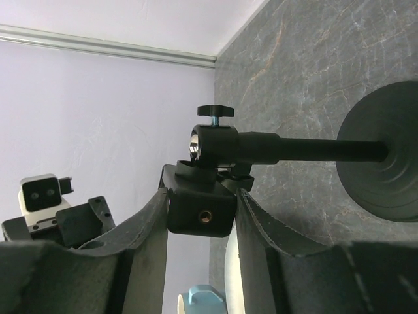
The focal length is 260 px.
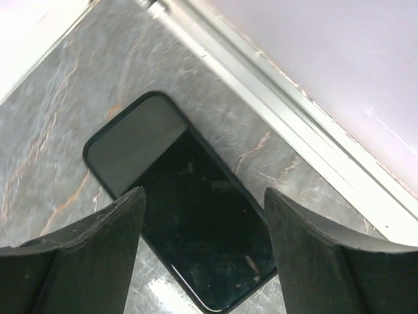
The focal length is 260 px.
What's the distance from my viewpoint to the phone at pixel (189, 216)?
17.3 cm from the camera.

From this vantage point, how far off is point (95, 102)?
Around 18.8 cm.

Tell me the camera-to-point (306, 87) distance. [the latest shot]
Estimated at 22.0 cm.

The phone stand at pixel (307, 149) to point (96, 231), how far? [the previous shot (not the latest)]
Roughly 26.9 cm.

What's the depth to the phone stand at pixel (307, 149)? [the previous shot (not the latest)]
That's 17.7 cm.

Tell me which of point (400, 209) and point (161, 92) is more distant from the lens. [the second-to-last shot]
I think point (161, 92).

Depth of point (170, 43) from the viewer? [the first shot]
Maybe 69.4 cm.

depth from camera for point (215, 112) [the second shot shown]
Close to 18.6 cm.

